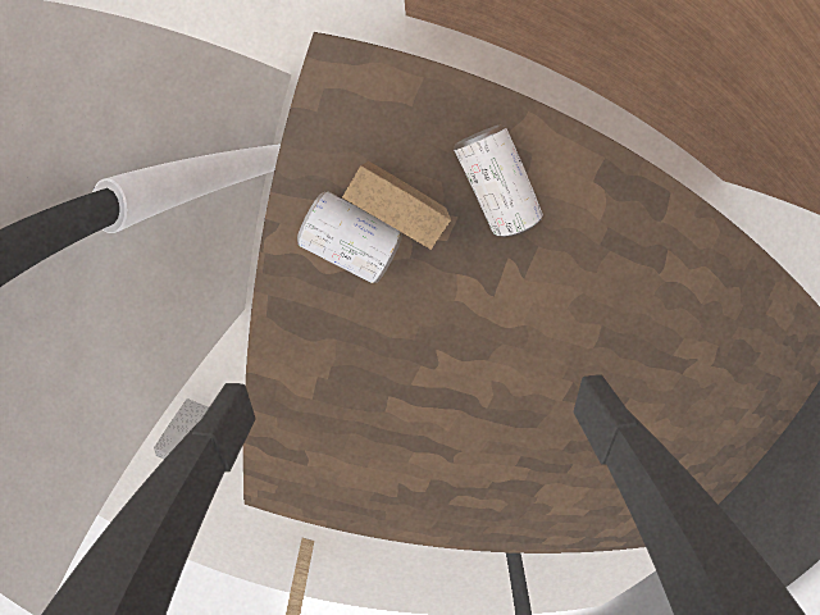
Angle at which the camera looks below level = 63°
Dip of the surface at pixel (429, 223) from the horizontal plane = 0°
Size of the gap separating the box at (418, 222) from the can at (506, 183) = 3.9 cm
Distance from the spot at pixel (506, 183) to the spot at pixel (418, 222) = 10.6 cm
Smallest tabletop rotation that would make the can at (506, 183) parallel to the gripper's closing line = 64°
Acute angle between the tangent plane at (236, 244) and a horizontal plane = 90°
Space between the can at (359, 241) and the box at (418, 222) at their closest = 0.7 cm
